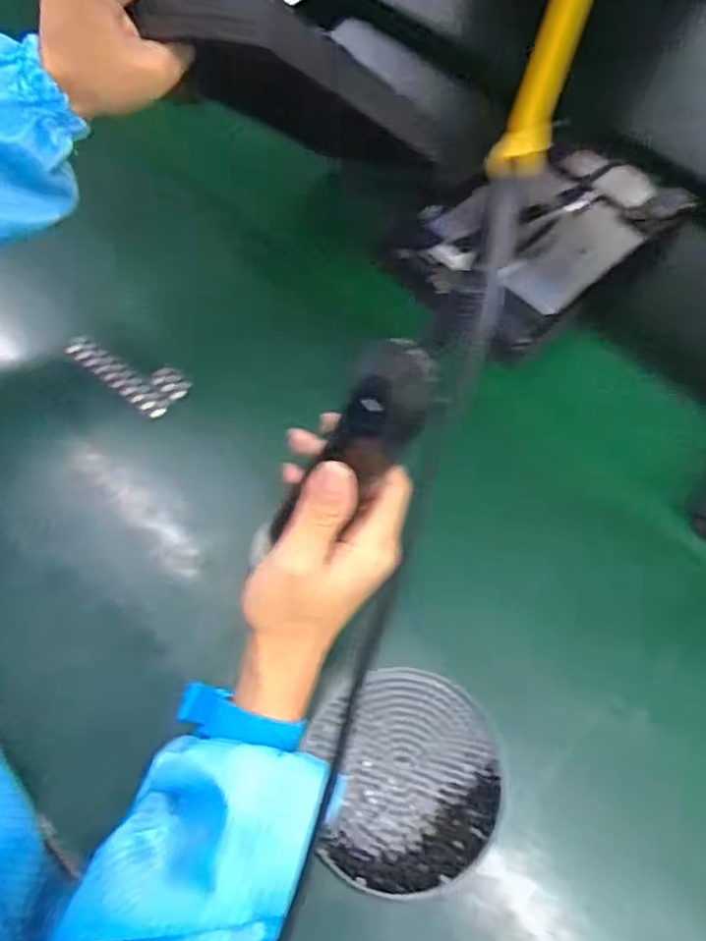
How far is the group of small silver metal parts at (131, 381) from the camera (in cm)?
50.9
